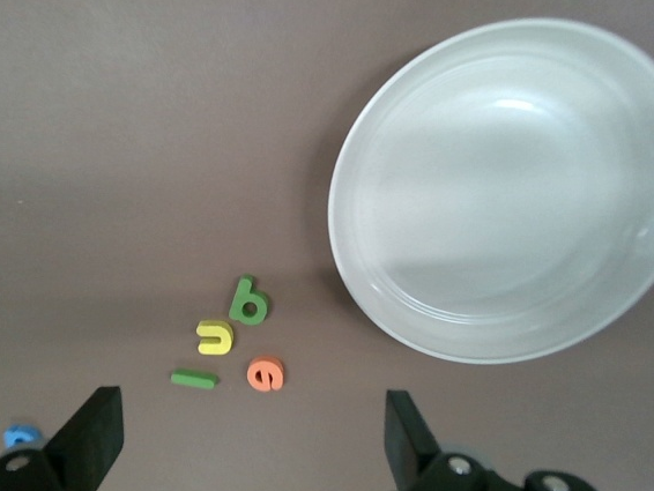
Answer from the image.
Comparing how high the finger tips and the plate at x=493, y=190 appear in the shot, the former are lower.
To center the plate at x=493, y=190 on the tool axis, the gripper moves 13.6 cm to the right and 7.6 cm up.
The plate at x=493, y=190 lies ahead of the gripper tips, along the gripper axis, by 11.2 cm.
